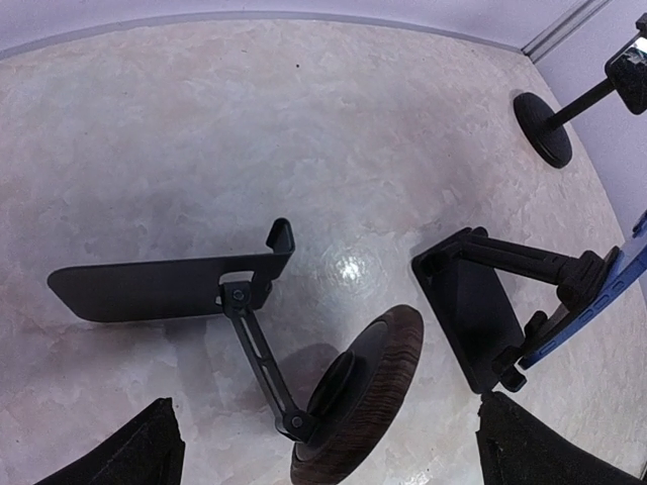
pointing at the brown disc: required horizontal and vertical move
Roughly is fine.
left: 0.00 m / down: 0.03 m
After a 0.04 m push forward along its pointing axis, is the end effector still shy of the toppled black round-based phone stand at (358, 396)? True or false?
false
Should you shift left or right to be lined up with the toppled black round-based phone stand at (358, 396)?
right
